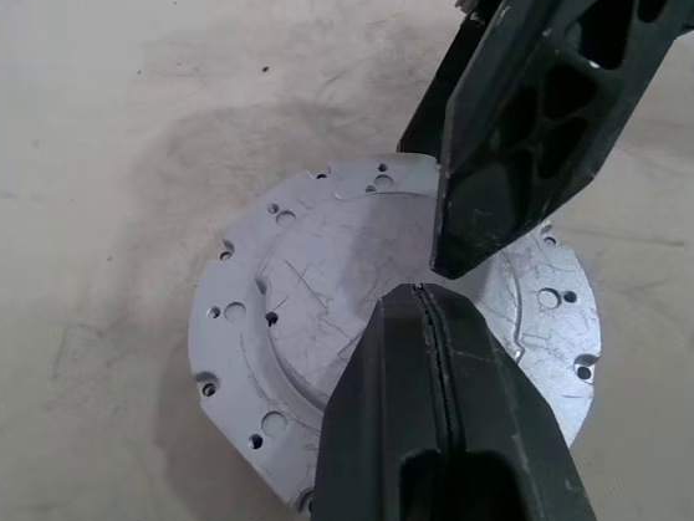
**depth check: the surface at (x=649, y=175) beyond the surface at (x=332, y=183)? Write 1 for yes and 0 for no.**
1

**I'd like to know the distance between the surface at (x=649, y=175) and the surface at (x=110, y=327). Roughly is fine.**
The real-world distance between the surface at (x=649, y=175) and the surface at (x=110, y=327) is approximately 0.18 meters.

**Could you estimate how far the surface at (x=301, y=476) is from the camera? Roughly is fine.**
From where the picture was taken, the surface at (x=301, y=476) is about 0.09 meters away.

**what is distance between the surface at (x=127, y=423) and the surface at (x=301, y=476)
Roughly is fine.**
Between the surface at (x=127, y=423) and the surface at (x=301, y=476), the distance is 0.06 meters.

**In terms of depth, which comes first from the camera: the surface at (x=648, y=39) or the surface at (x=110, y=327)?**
Between the surface at (x=648, y=39) and the surface at (x=110, y=327), the one that comes first in depth is the surface at (x=648, y=39).

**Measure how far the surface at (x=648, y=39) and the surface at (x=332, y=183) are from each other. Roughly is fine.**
The surface at (x=648, y=39) and the surface at (x=332, y=183) sit about 0.08 meters from each other.

